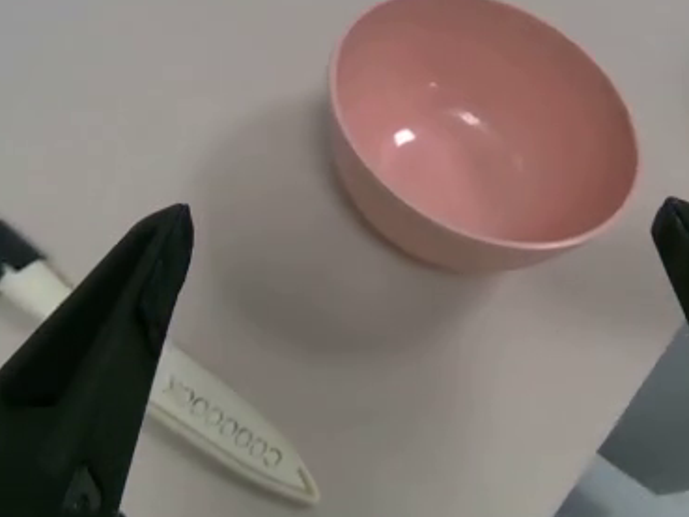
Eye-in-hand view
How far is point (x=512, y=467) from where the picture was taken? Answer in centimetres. roughly 26.3 centimeters
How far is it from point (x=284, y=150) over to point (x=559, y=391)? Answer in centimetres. roughly 18.8 centimeters
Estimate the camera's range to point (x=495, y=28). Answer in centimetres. roughly 31.3 centimeters
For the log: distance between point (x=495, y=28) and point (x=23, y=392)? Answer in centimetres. roughly 29.3 centimeters
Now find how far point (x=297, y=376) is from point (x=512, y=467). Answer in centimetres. roughly 10.3 centimeters
